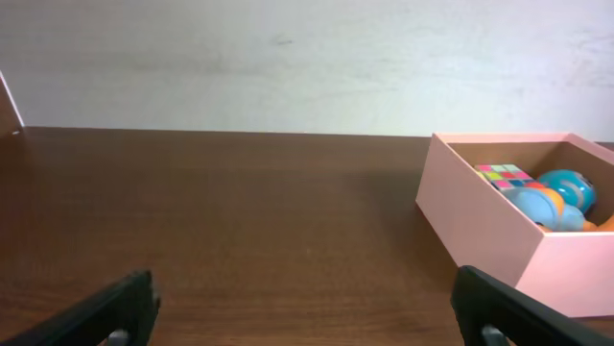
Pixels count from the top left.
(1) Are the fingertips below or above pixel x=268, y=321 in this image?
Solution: The fingertips appear above pixel x=268, y=321 in the image.
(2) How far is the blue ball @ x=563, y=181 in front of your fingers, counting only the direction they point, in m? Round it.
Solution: Around 0.24 metres forward.
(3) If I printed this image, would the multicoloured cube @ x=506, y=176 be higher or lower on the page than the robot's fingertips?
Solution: In the image, the multicoloured cube @ x=506, y=176 appears higher than the robot's fingertips.
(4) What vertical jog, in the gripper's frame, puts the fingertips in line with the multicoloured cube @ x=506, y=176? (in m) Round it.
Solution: In the gripper's own frame, the vertical correction needed to align with the multicoloured cube @ x=506, y=176 is 0.10 metres down.
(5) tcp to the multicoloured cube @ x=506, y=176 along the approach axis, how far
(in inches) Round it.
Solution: 11 inches or so.
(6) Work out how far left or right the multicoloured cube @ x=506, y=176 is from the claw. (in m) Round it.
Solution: Roughly 0.24 metres to the right for the multicoloured cube @ x=506, y=176.
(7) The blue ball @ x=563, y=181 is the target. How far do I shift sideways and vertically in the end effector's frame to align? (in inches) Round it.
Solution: In the tool frame, pointing the fingers straight at the blue ball @ x=563, y=181 calls for a shift of 12 inches to the right and 4 inches down.
